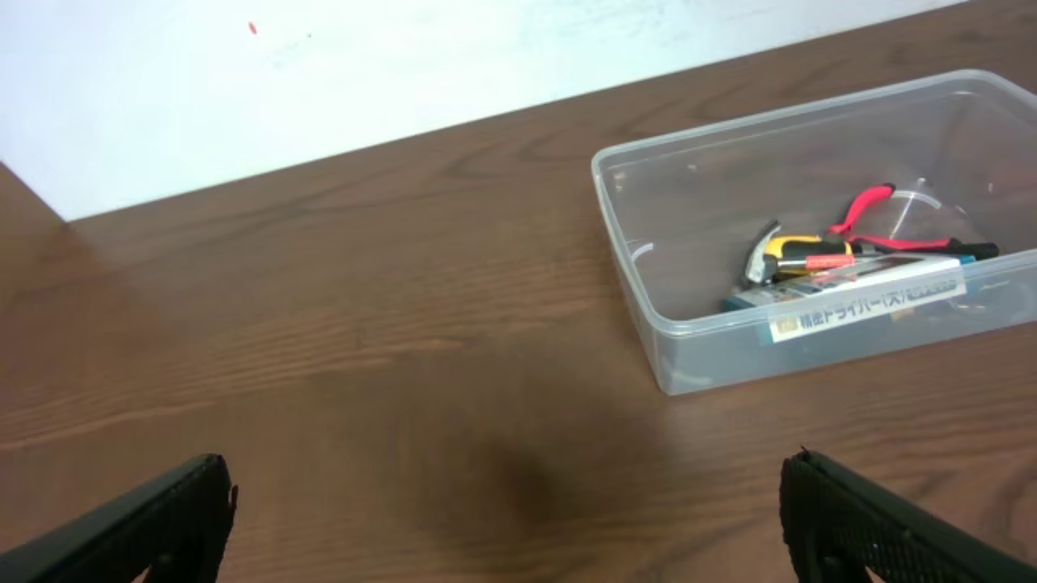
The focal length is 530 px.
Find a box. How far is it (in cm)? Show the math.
Pixel: (934, 135)
Opposite edges: (807, 103), (861, 357)
Span in pixels = sqrt((861 - 807)^2 + (357 - 103)^2) = 260 px
Physical span ≈ 19.7 cm
Depth = focal length * physical span / span in pixels = 530 * 19.7 / 260 = 40.2 cm
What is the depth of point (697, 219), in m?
0.467
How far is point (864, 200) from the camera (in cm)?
44.0
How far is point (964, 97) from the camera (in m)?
0.399
